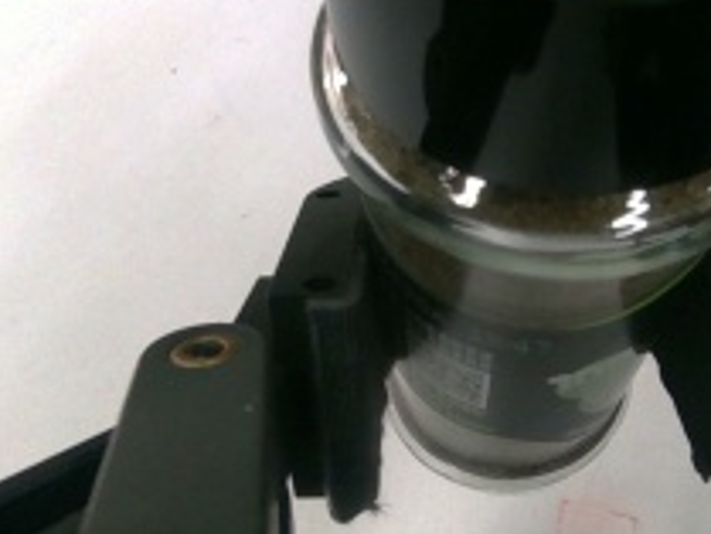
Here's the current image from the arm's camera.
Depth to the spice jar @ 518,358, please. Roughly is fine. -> 4in
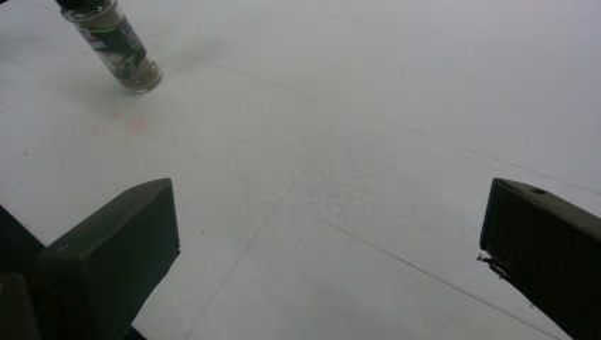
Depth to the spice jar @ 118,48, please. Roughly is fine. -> 10in
